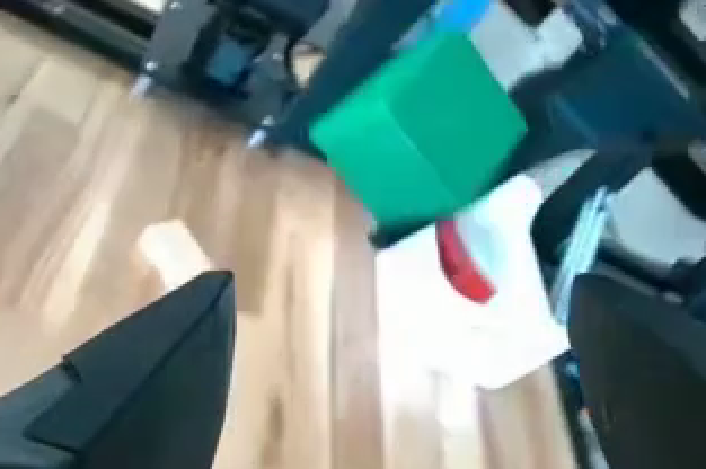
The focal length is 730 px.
<question>How much jaw opening does the green cube @ x=418, y=138 require?
(A) 1.6 in
(B) 3.5 in</question>
<answer>(A)</answer>
<question>Please report the distance between the lens and the green cube @ x=418, y=138.
(A) 6.0 in
(B) 2.8 in
(C) 28.2 in
(D) 13.0 in</question>
<answer>(A)</answer>
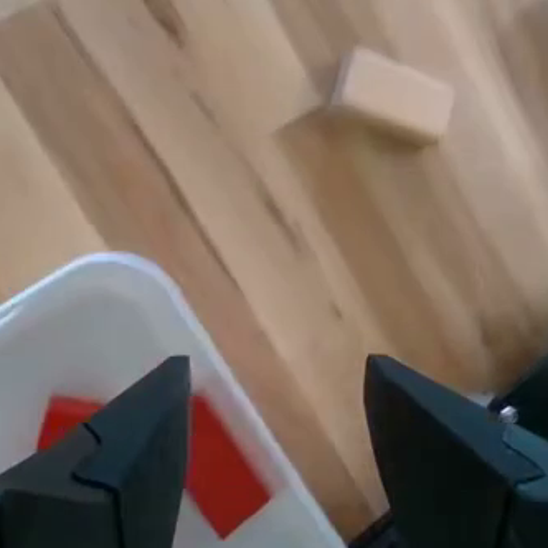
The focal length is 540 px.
<question>How much jaw opening does the plain tan block @ x=385, y=93 require?
(A) 2.0 in
(B) 1.3 in</question>
<answer>(B)</answer>
<question>Please report the distance between the lens and the plain tan block @ x=385, y=93.
(A) 4.9 in
(B) 10.7 in</question>
<answer>(B)</answer>
